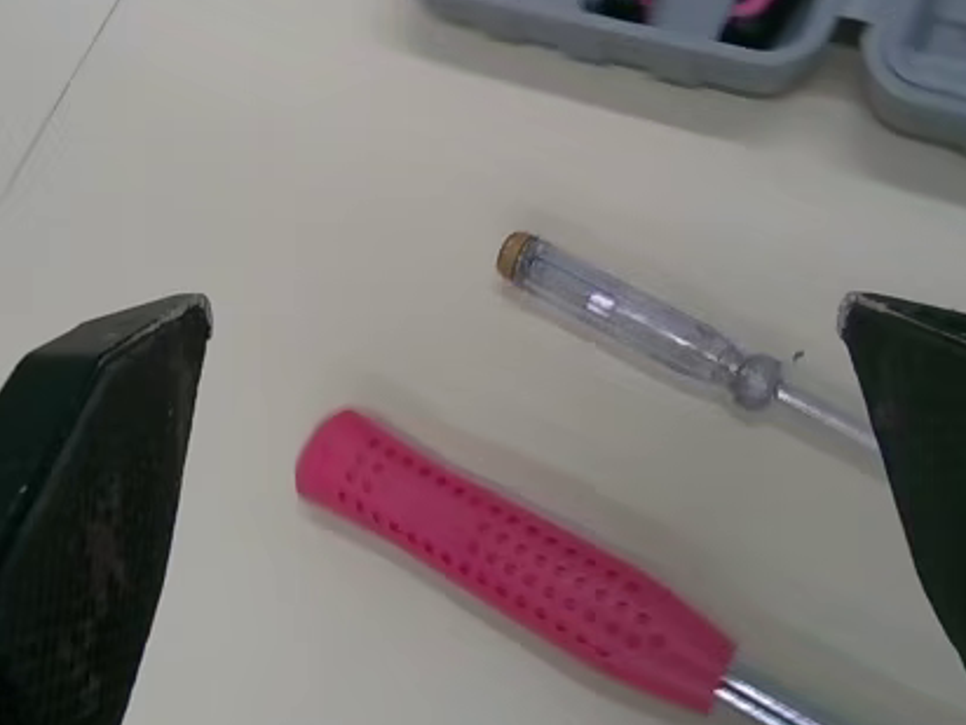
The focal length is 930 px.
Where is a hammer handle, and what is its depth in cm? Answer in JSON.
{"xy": [516, 564], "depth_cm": 19.2}
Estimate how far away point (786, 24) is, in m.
0.221
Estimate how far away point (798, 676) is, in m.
0.178
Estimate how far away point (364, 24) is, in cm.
27.2
